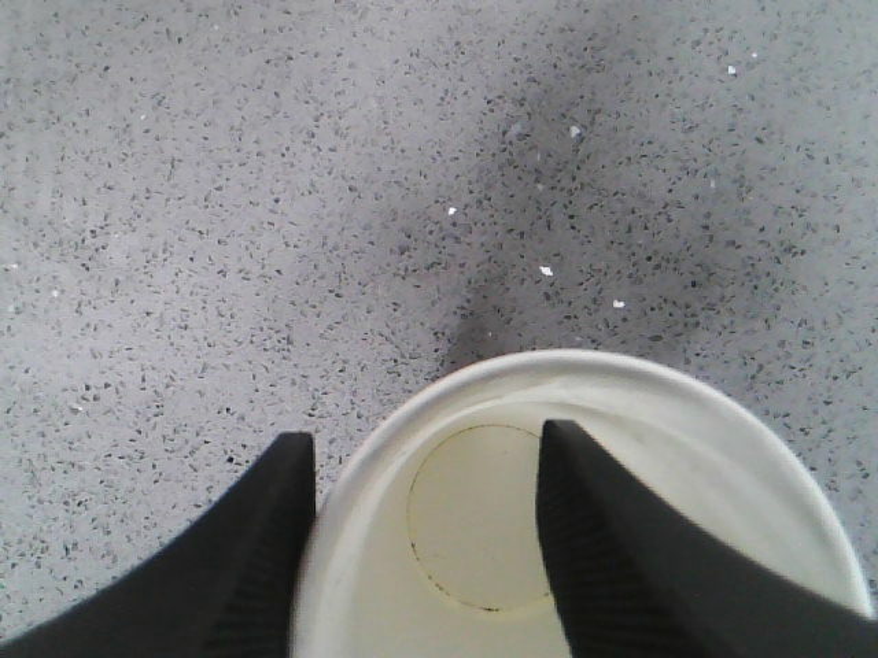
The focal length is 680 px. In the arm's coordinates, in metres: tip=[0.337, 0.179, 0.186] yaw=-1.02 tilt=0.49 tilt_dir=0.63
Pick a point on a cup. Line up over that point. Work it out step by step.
Cup: at (421, 568)
Where the gripper would land: (430, 465)
Gap right in the image ≈ -0.003 m
Gap up in the image ≈ -0.044 m
Image right, in the arm's axes = (cos(yaw), sin(yaw)) = (cos(-1.02), sin(-1.02)) = (0.523, -0.852)
Image up, in the arm's axes = (-sin(yaw), cos(yaw)) = (0.852, 0.523)
Move = gap right × image right + gap up × image up = -0.003 × (0.523, -0.852) + (-0.044) × (0.852, 0.523) = (-0.039, -0.020) m
Target = tip + move = (0.337, 0.179) + (-0.039, -0.020) = (0.298, 0.159) m
Length of the move = √((-0.039)² + (-0.020)²) = 0.044 m
Lined up already (within 0.02 m)? 0.044 ≥ 0.02, so no
